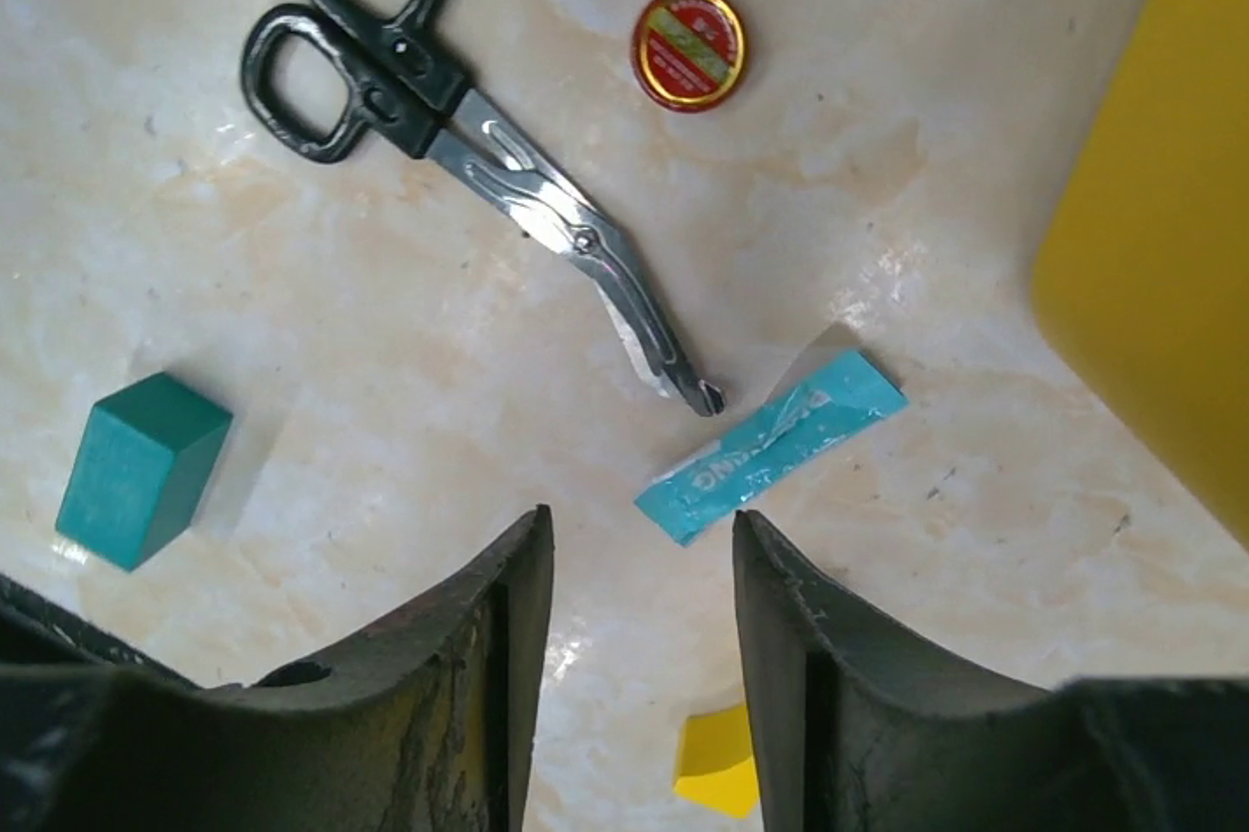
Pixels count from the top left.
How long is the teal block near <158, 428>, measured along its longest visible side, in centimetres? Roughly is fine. About 6 cm.
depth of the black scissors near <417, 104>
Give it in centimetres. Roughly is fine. 18 cm or so.
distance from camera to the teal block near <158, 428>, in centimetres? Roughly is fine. Close to 20 cm.
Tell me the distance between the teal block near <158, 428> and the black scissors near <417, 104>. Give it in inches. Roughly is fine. 4 in
